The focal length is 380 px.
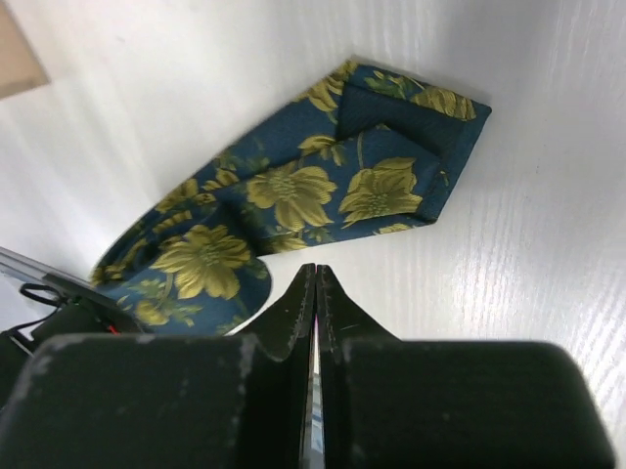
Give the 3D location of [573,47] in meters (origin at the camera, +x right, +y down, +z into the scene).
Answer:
(0.078, -0.060, 0.108)

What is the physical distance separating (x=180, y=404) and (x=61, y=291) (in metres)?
0.499

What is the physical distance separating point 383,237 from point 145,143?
15.6 centimetres

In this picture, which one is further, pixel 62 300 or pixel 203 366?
pixel 62 300

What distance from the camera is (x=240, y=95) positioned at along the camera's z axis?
176 millimetres

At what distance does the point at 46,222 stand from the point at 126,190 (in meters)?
0.169

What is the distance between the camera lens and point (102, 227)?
0.321 metres

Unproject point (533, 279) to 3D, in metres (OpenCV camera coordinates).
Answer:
(0.094, 0.013, 0.157)

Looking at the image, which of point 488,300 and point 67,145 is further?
point 67,145

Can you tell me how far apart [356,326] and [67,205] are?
1.097 feet

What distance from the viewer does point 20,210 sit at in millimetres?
395

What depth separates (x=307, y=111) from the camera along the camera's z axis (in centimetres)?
16.3

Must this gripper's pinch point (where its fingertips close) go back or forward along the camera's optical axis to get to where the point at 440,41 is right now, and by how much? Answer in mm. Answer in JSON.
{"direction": "back", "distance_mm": 26}

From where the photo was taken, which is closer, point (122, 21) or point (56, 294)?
point (122, 21)

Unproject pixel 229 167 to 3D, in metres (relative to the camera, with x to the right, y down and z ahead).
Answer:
(-0.044, -0.044, 0.204)

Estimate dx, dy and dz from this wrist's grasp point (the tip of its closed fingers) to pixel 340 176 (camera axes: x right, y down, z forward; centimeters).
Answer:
(1.5, -5.0, 2.0)

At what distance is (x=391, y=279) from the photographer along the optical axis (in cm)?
19.6

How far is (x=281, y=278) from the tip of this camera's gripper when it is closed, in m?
0.092

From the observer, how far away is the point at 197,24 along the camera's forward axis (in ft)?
0.543

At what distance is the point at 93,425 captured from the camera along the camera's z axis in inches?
1.13

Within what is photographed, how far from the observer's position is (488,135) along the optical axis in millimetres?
133

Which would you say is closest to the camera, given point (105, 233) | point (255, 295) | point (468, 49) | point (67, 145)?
point (468, 49)

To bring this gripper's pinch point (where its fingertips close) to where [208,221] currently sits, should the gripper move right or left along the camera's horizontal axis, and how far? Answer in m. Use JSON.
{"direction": "left", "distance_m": 0.052}

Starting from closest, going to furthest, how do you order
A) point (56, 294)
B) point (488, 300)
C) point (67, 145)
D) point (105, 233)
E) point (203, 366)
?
point (203, 366)
point (488, 300)
point (67, 145)
point (105, 233)
point (56, 294)

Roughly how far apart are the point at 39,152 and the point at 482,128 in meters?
0.329

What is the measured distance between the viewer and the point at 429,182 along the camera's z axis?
0.152 metres
